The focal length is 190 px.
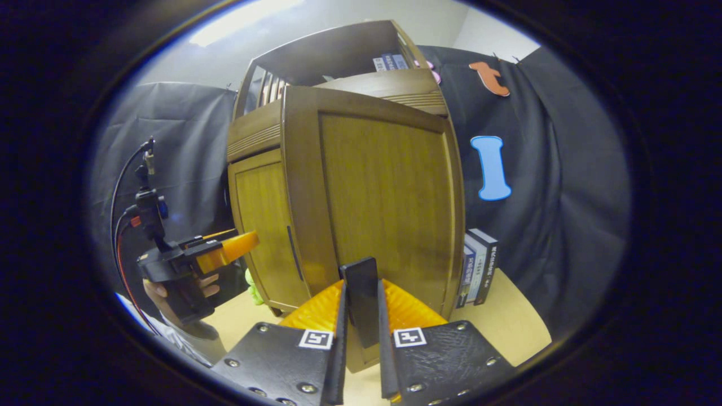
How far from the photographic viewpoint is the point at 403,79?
281mm

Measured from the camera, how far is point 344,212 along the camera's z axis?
0.170m

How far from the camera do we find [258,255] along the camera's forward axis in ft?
1.421

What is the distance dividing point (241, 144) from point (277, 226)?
27.1cm

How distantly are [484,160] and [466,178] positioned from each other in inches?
5.02

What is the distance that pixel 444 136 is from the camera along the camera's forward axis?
258 millimetres

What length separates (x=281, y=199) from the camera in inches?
15.01

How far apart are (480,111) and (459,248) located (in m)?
0.729

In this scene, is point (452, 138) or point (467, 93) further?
point (467, 93)

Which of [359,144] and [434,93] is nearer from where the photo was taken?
[359,144]

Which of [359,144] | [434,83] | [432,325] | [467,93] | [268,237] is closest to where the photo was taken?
[432,325]

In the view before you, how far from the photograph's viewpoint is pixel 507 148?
566 millimetres

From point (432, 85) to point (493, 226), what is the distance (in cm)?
68.8

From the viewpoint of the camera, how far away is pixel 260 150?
14.56 inches

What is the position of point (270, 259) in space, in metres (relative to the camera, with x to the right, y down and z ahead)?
(-0.246, 0.157, 0.423)

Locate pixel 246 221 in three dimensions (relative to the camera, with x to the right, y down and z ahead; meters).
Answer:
(-0.317, 0.043, 0.421)

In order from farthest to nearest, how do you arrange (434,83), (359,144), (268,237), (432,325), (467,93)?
(467,93) > (268,237) > (434,83) > (359,144) > (432,325)

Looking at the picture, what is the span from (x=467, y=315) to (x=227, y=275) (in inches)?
46.60

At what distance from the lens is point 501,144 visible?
1.882ft

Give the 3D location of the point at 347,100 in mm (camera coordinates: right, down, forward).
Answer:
(-15, -126, 155)

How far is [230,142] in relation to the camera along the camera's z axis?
382 mm

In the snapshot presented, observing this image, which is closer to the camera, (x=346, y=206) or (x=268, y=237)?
(x=346, y=206)

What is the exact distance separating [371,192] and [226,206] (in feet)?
2.827
